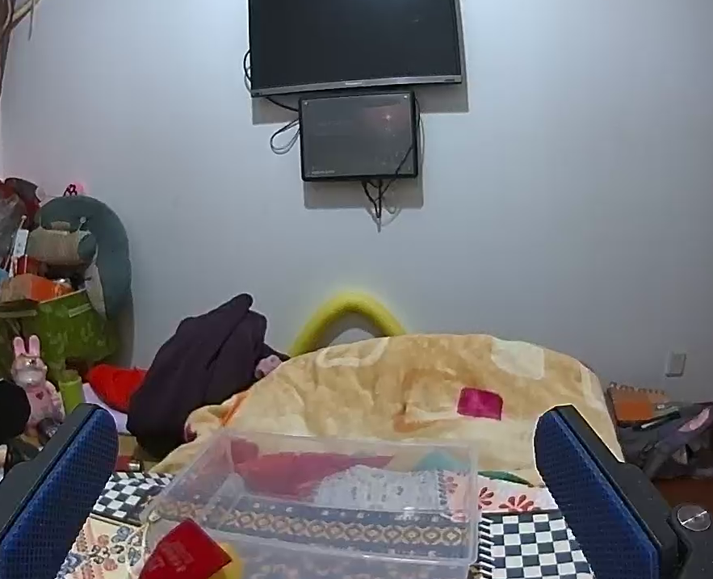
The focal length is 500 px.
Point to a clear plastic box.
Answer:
(330, 501)

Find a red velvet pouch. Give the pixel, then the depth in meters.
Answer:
(182, 564), 0.280 meters

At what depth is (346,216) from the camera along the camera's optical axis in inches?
69.18

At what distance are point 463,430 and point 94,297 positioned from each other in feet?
5.029

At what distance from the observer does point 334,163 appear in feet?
5.396

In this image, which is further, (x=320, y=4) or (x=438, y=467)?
(x=320, y=4)

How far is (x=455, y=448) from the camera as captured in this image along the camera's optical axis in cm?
44.6

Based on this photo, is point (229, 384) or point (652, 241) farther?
point (652, 241)

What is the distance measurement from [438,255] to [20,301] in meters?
1.504

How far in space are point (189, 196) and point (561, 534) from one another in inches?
69.10

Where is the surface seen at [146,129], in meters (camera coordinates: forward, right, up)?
(1.794, -0.831, 0.636)

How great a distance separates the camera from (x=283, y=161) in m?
1.747

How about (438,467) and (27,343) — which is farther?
(27,343)

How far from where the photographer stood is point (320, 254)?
5.904 feet

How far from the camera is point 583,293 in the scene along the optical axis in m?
1.685

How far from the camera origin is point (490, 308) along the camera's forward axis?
1748mm

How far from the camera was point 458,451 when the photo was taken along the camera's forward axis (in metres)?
0.446

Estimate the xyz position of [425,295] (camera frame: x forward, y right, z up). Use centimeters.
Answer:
(177.3, 24.7, -2.1)

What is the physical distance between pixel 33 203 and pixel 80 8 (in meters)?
0.911
